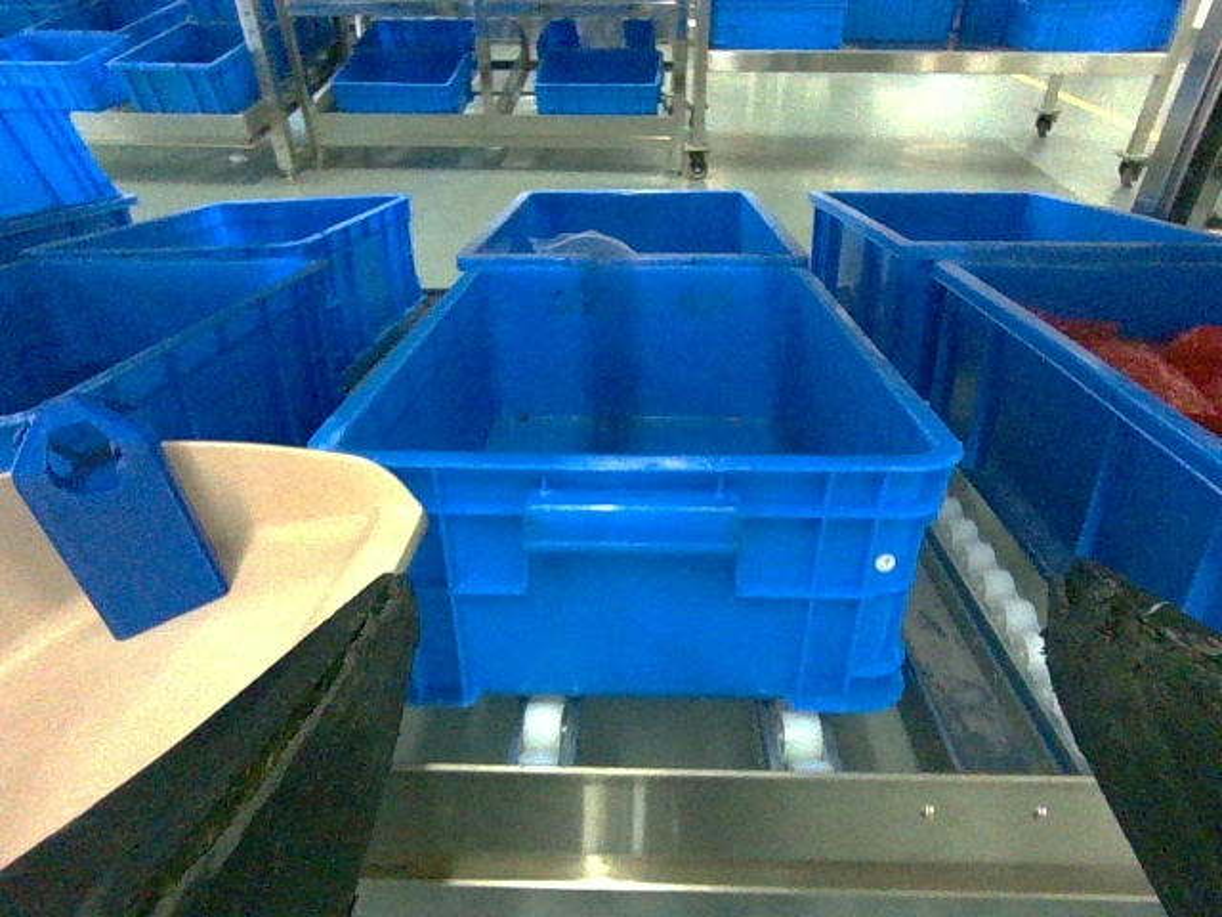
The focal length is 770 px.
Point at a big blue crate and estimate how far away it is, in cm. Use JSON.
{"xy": [650, 488], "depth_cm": 36.6}
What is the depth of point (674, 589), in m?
0.398
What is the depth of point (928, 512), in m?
0.372
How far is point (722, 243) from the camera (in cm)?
113.2
